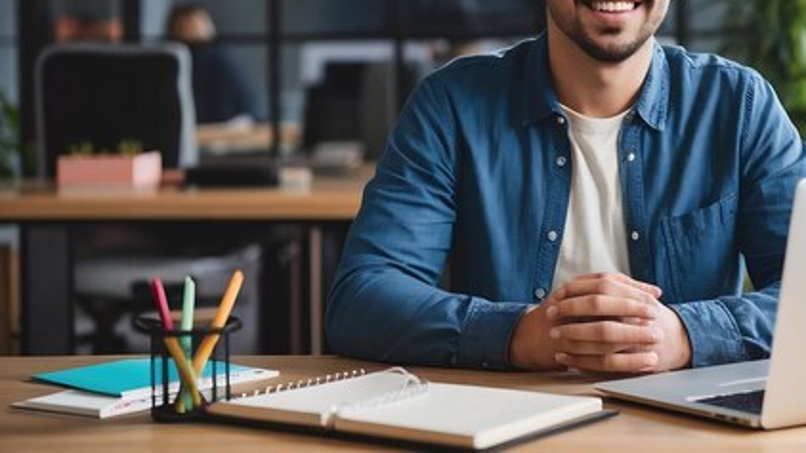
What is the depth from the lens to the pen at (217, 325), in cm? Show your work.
Edge pixels: (242, 271), (195, 373)
Real size across the line of sight ≈ 12.0 cm
Apparent size = √((242 − 195)² + (373 − 271)²) = 112 px
Focal length ≈ 1610 px
Distance = focal length × real size ÷ apparent size = 1610 × 12.0 ÷ 112 = 172.5 cm
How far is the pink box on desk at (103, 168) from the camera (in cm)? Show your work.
Edge pixels: (56, 170), (162, 169)
Real size across the line of sight ≈ 27.3 cm
Apparent size = √((162 − 56)² + (170 − 169)²) = 106 px
Distance = focal length × real size ÷ apparent size = 1610 × 27.3 ÷ 106 = 414.7 cm
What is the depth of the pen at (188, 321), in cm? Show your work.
Edge pixels: (190, 275), (185, 353)
Real size across the line of sight ≈ 8.3 cm
Apparent size = √((190 − 185)² + (353 − 275)²) = 78 px
Distance = focal length × real size ÷ apparent size = 1610 × 8.3 ÷ 78 = 171.3 cm
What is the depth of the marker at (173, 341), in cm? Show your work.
Edge pixels: (160, 279), (194, 407)
Real size across the line of sight ≈ 13.9 cm
Apparent size = √((194 − 160)² + (407 − 279)²) = 132 px
Distance = focal length × real size ÷ apparent size = 1610 × 13.9 ÷ 132 = 169.5 cm
